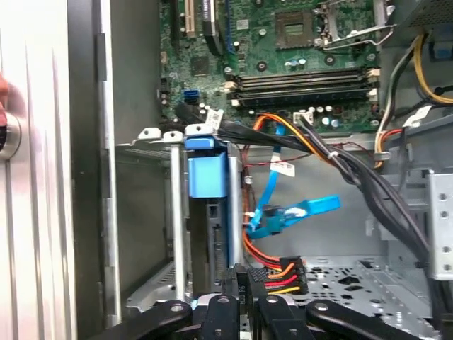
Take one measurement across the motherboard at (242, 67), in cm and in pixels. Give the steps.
True span ≈ 24.1 cm
Edges: (161, 67), (377, 67)
Apparent span = 377 - 161 = 216 px
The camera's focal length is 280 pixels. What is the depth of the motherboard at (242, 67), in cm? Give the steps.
Distance = focal length * true span / apparent span = 280 * 24.1 / 216 = 31.2 cm
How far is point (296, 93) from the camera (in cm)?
28.8
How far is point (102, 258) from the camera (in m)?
0.18
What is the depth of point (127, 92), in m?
0.24
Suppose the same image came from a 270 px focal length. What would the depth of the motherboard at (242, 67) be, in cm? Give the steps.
Distance = focal length * true span / apparent span = 270 * 24.1 / 216 = 30.1 cm
